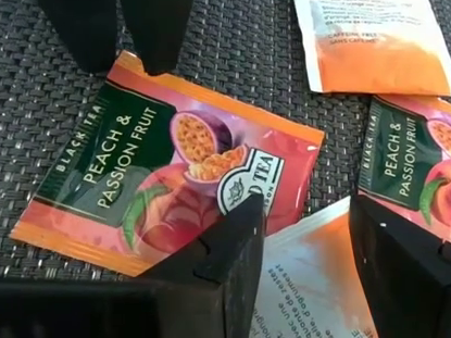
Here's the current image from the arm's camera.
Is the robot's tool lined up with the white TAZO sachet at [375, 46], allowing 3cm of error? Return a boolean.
False
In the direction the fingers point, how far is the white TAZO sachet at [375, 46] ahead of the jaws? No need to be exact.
Roughly 5cm.
